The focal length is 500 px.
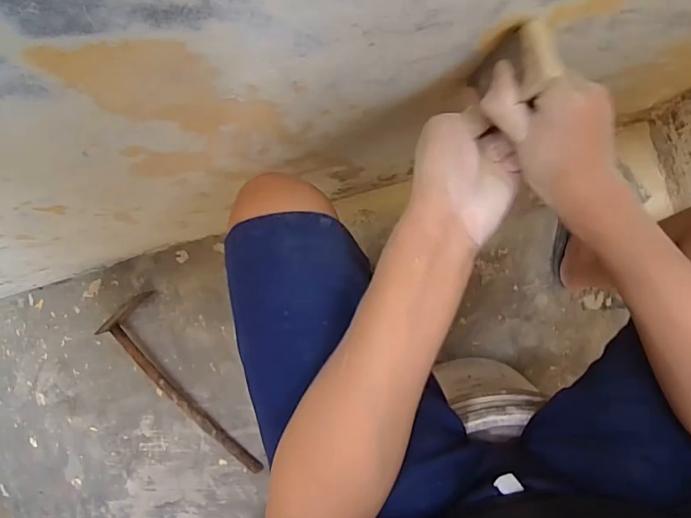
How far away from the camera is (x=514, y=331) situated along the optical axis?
2.833ft

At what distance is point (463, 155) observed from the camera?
329 millimetres

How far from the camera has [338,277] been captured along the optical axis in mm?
373

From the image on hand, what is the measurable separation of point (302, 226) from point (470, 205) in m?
0.123

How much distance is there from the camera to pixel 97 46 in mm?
195

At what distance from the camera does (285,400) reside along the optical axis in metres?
0.375

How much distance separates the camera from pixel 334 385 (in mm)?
343

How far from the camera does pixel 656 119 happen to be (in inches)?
29.01

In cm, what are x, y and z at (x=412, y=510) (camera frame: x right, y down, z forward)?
(4.6, 21.4, 38.7)

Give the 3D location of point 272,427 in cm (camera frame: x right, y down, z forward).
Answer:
(-6.4, 13.7, 39.5)

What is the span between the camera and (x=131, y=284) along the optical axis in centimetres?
98.0

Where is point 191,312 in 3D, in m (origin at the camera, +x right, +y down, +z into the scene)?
(-0.304, 0.107, 0.948)

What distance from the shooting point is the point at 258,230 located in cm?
37.3
